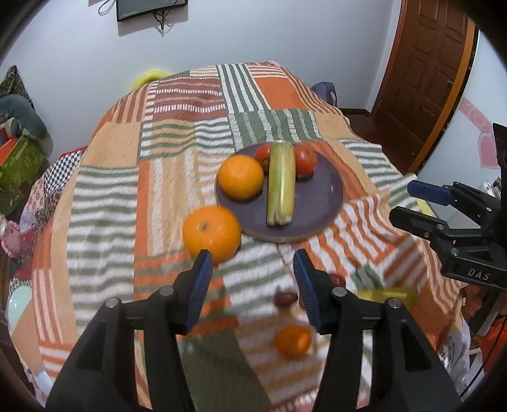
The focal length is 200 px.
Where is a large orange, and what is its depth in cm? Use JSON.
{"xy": [212, 228], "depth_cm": 19.9}
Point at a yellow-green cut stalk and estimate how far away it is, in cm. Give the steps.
Position in the image: (282, 160)
Edges: (268, 183), (295, 184)
Apparent size = sqrt((295 - 268)^2 + (184 - 183)^2) = 27 px
True size: about 3.5 cm
Depth = focal length * true size / apparent size = 200 * 3.5 / 27 = 25.9 cm
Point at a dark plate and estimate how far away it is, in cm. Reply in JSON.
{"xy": [319, 196], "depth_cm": 27.8}
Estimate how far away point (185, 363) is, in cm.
13.9
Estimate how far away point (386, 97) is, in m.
1.47
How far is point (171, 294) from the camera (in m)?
0.07
